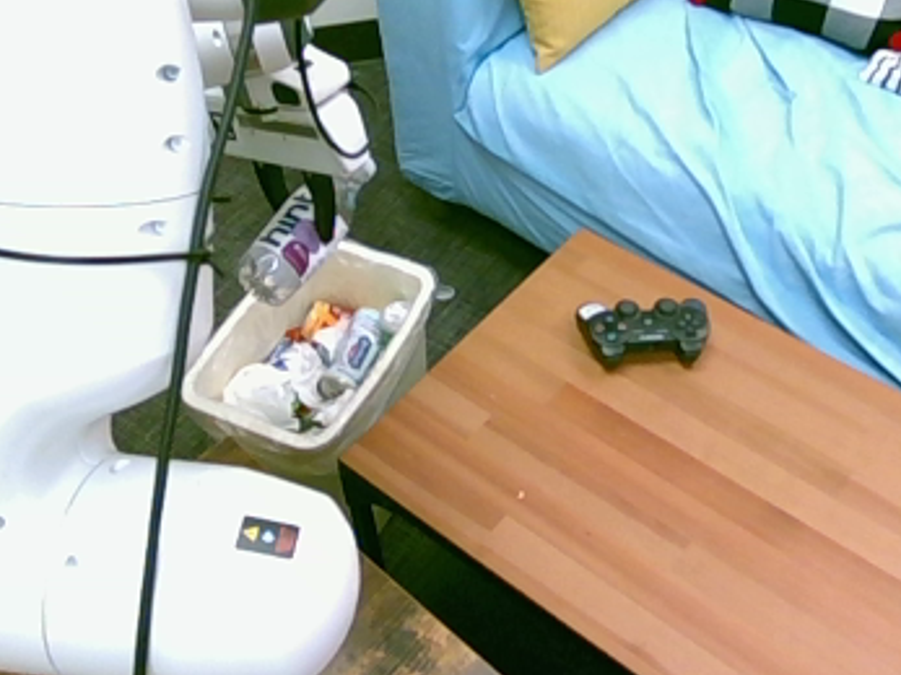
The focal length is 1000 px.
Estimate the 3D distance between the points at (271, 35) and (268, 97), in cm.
12.3
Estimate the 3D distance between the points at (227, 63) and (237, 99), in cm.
13.2
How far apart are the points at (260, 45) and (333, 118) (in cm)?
13.1
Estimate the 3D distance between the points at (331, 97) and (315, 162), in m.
0.079
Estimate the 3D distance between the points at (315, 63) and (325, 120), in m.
0.066
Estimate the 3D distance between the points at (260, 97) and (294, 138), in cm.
5.9
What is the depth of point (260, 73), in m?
0.876
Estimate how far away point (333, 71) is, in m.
0.981
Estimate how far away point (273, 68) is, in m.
0.875
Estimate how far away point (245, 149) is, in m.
1.066
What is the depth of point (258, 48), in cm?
85.4
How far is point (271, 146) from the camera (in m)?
1.040
